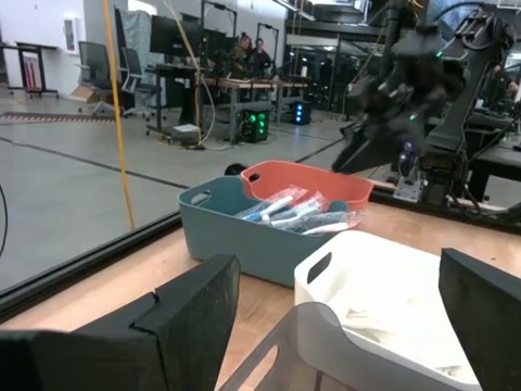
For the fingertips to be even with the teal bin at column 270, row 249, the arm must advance 10 inches.
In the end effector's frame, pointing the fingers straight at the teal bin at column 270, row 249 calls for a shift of 2 inches to the left and 5 inches down.
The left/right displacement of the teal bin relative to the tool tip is 2 inches to the left.
